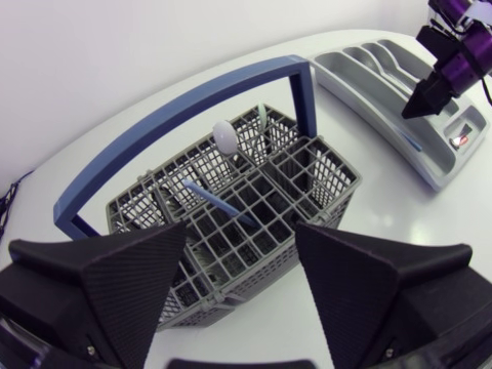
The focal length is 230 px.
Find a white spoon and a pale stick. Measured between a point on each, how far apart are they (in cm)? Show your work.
White spoon: at (224, 135), depth ~ 22.1 cm
Pale stick: at (261, 118), depth ~ 23.5 cm
Offset across the image ~ 4.2 cm
Depth offset = 23.5 - 22.1 = 1.4 cm
Distance = sqrt(offset across the image**2 + depth offset**2) = sqrt(4.2**2 + 1.4**2) = 4.4 cm
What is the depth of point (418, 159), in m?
0.263
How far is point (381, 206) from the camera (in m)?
0.277
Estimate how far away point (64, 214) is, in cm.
11.3
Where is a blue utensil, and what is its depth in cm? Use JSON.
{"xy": [219, 200], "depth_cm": 18.7}
